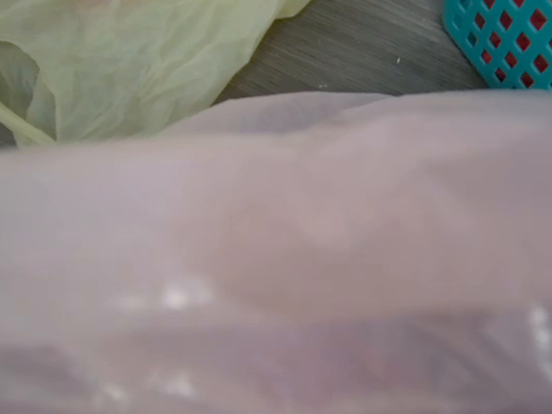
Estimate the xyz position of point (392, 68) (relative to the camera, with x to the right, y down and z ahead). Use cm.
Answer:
(6.1, -6.7, 17.4)

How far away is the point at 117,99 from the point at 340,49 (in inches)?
4.19

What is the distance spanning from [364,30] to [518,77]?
0.266 feet

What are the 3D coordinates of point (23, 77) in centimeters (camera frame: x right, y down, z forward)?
(-10.6, -5.2, 17.3)

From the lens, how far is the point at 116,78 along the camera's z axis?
0.153 meters

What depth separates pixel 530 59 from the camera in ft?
0.406

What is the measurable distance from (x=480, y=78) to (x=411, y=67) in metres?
0.035

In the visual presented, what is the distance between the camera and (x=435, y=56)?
171mm

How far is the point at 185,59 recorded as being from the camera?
151 mm

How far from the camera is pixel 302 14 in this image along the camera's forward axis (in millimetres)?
189

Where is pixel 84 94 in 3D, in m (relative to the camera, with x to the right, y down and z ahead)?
(-0.074, -0.042, 0.157)

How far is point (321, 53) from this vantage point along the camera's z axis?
18.3 cm

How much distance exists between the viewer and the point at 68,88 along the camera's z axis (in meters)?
0.157

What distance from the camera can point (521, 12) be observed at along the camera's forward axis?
0.114m

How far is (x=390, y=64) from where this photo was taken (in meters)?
0.175
